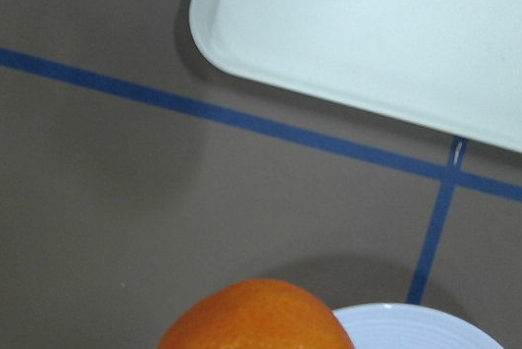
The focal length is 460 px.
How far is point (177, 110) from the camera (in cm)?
27.3
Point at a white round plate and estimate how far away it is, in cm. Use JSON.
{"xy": [412, 346], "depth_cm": 26.5}
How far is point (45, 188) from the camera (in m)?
0.268
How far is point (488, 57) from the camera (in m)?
0.289
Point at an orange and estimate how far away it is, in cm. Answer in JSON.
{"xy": [262, 335], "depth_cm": 13.9}
